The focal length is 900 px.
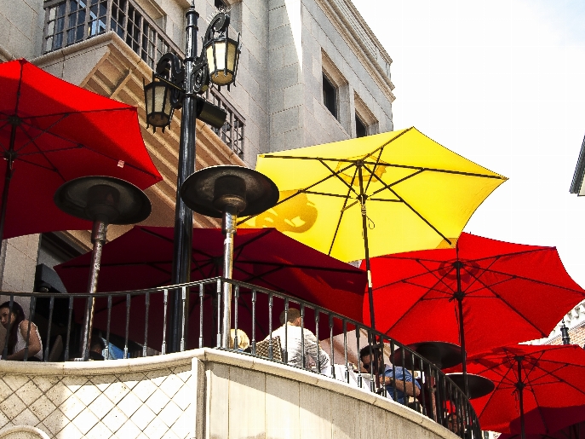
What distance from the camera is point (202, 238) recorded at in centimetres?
1151

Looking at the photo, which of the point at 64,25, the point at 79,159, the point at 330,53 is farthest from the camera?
the point at 330,53

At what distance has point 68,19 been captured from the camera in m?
13.2

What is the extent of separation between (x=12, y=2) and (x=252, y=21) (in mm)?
8092

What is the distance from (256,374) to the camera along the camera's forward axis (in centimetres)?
818

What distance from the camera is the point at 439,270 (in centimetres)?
1309

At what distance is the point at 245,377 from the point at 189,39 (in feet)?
14.9

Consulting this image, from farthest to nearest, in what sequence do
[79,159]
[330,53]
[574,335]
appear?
[574,335] > [330,53] > [79,159]

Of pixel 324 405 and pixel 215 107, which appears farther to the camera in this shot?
pixel 215 107

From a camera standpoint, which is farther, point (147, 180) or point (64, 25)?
point (64, 25)

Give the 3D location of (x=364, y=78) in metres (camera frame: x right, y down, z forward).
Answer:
(1.96, -3.80, 24.51)

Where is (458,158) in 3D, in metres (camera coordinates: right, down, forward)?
(2.10, -0.78, 11.52)

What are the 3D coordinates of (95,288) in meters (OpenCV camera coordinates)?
(-2.03, 0.71, 9.28)

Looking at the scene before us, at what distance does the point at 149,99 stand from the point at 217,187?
184 centimetres

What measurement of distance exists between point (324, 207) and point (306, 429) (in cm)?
456

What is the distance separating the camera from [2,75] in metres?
9.61

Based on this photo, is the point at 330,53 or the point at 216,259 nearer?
the point at 216,259

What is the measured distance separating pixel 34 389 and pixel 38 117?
11.3ft

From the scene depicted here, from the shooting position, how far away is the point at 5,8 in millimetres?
12782

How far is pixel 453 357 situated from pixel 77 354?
497cm

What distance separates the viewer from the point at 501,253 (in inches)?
507

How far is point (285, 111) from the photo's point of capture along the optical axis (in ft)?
64.8

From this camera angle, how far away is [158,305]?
12254 millimetres
